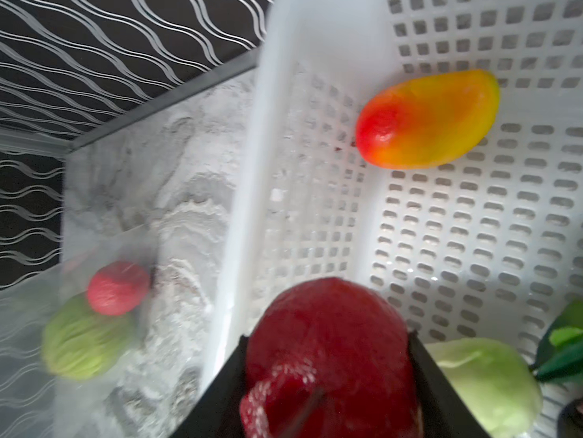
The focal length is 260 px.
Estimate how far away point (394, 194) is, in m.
0.198
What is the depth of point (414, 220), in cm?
19.1
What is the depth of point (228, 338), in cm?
13.9
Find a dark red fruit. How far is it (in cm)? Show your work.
Position in the image: (327, 364)
Endpoints: (245, 360), (410, 360)
Apparent span = 410 - 245 = 165 px
Real span ~ 4.7 cm
Depth = focal length * real span / apparent span = 260 * 4.7 / 165 = 7.4 cm
